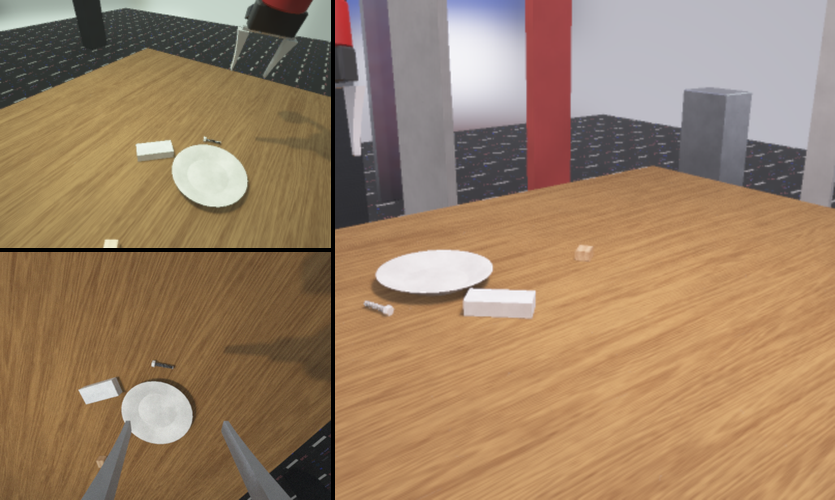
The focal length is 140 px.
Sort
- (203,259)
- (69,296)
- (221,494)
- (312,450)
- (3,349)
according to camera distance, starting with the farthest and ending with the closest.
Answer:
(312,450)
(221,494)
(3,349)
(69,296)
(203,259)

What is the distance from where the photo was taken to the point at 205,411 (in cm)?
32.9

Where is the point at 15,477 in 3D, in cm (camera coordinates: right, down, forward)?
(-55.2, 37.2, 50.6)

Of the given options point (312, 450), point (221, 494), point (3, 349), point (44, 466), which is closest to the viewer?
point (3, 349)

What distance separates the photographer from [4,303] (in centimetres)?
30.7

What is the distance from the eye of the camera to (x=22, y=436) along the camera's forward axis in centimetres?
43.4

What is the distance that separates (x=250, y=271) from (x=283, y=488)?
5.635 feet

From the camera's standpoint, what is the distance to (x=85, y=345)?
1.031ft

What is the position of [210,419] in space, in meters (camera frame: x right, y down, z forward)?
(0.110, 0.107, 0.334)

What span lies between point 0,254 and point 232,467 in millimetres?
715

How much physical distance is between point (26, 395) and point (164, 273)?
0.470m

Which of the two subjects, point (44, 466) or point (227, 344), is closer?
point (227, 344)

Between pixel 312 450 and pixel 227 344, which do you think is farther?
pixel 312 450

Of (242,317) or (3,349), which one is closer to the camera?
(242,317)

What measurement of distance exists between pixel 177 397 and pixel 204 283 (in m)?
0.231

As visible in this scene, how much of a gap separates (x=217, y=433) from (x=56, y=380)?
430 millimetres

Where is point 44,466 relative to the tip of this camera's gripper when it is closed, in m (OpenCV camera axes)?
(-0.419, 0.268, 0.363)

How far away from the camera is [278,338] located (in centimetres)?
26.2

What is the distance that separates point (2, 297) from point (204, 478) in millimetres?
673

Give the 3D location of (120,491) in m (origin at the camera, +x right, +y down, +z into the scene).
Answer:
(-0.148, 0.382, 0.457)

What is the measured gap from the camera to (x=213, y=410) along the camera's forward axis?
32.5 cm

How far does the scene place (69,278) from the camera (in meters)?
0.275

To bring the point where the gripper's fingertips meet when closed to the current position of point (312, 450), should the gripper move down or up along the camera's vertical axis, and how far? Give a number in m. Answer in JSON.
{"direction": "down", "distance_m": 0.526}

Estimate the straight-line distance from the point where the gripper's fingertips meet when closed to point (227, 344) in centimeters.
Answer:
23.2

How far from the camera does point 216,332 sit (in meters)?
0.272

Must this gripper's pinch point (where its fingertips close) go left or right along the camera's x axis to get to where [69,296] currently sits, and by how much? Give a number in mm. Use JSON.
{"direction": "left", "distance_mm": 208}

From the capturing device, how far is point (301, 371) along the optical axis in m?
0.276
